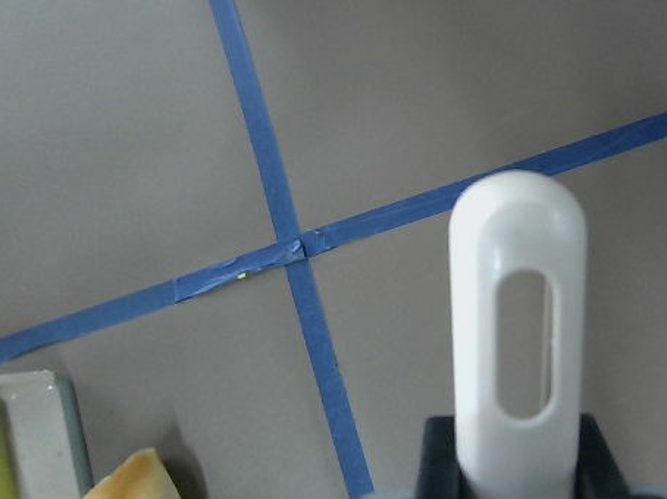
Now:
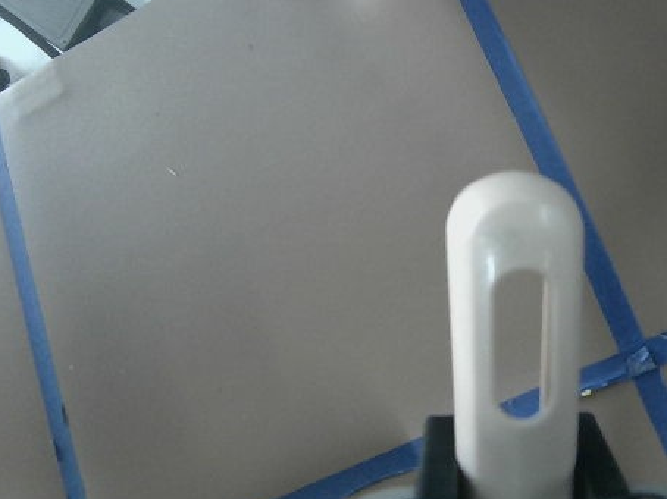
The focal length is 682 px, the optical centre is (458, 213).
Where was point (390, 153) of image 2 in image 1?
[93, 41]
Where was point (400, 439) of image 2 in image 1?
[69, 310]
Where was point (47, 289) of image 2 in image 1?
out of view
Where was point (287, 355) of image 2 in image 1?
out of view
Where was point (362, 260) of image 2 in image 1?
[53, 140]
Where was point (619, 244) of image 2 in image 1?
[291, 148]
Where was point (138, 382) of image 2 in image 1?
out of view
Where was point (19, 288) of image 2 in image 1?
out of view
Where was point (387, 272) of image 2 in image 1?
[76, 154]
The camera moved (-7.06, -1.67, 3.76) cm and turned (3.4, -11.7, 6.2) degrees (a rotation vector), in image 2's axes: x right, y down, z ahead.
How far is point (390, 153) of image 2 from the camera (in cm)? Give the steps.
Same point in image 1: (93, 41)
Lens distortion: small
Corrected for the turn = (93, 41) rotated by (-3.4, 11.7, -6.2) degrees = (247, 125)
Disparity in x = 247 - 390 = -143 px
Pixels from centre = 247 - 458 = -211 px
Depth = (focal length × move right - pixels from centre × move ahead) / disparity = (682 × (-7.06) - (-211) × 3.76) / (-143) = (-4814.92 - (-793.36)) / (-143) = -4021.56 / (-143) = 28.1 cm
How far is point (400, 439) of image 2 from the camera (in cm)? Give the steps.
Same point in image 1: (69, 310)
Lens distortion: small
Corrected for the turn = (69, 310) rotated by (-3.4, 11.7, -6.2) degrees = (246, 373)
Disparity in x = 246 - 400 = -154 px
Pixels from centre = 246 - 458 = -212 px
Depth = (focal length × move right - pixels from centre × move ahead) / disparity = (682 × (-7.06) - (-212) × 3.76) / (-154) = (-4814.92 - (-797.12)) / (-154) = -4017.8 / (-154) = 26.1 cm
